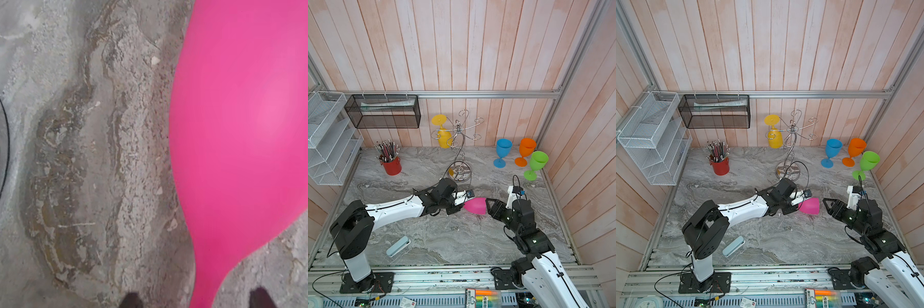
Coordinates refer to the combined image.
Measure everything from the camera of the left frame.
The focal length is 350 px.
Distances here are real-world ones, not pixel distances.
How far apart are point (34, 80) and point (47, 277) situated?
0.124 m

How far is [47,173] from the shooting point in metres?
0.242

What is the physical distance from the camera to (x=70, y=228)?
229mm

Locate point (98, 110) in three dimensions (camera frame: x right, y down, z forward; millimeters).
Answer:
(-35, -27, 233)

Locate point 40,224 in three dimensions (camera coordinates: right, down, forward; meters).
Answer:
(-0.070, 0.040, 0.239)

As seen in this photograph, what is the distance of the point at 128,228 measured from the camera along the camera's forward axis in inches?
8.39

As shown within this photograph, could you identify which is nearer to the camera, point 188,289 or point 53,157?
point 188,289

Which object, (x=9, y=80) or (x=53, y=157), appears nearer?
(x=53, y=157)

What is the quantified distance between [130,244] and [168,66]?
0.332 ft

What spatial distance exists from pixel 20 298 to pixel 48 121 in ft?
0.343

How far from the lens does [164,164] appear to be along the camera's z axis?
0.685ft

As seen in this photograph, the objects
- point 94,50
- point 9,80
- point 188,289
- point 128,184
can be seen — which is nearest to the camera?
point 188,289

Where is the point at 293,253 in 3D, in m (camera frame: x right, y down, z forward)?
(0.070, 0.046, 0.173)

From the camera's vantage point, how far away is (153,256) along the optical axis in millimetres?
204

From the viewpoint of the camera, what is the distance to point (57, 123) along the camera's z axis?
245 millimetres

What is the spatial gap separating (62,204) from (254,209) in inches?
5.69

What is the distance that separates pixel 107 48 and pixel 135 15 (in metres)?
0.028

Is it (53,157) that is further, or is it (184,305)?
(53,157)

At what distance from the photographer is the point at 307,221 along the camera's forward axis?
172 millimetres

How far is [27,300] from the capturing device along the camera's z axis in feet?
0.773

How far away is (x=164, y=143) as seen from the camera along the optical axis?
210 mm

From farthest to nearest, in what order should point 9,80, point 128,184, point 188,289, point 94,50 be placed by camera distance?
point 9,80 > point 94,50 > point 128,184 > point 188,289
